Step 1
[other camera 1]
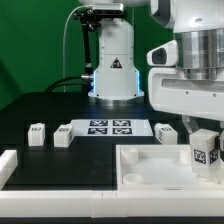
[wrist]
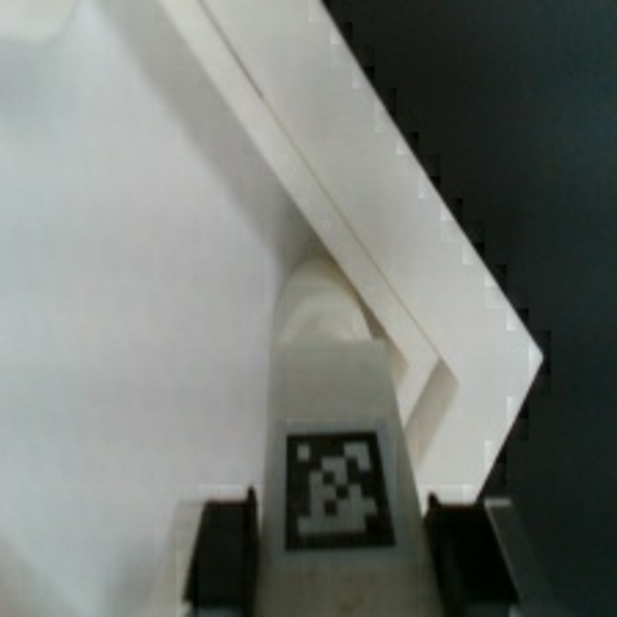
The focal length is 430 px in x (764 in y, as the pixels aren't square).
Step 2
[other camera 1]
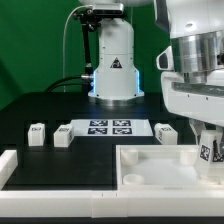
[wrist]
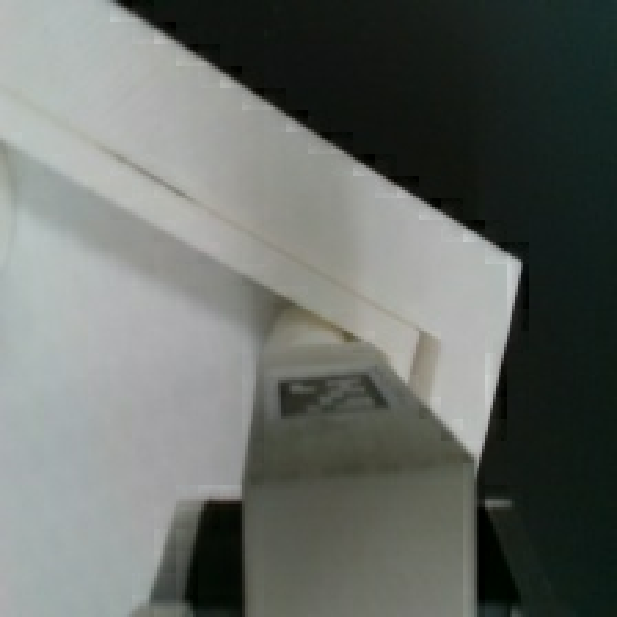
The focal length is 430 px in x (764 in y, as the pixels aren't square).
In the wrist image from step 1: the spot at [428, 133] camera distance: 6 inches.
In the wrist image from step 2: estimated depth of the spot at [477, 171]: 6 inches.
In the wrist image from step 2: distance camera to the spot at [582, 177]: 6 inches.
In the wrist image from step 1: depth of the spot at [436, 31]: 6 inches.
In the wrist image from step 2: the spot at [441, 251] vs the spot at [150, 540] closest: The spot at [441, 251].
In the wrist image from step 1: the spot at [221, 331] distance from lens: 6 inches.
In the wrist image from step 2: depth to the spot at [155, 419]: 6 inches.
